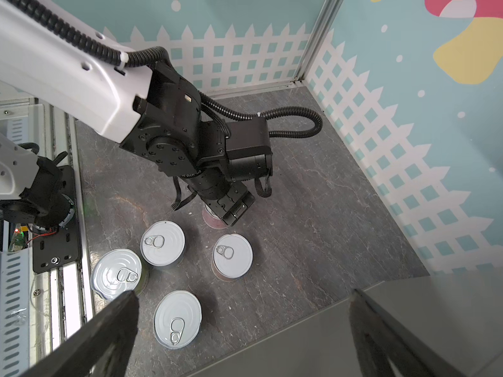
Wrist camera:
wrist cam: the lid at (178,309) above or below the jaws' center line, how far
Use m. 0.238 down
Do I correct left or right to get aligned with the lid at (178,309)? left
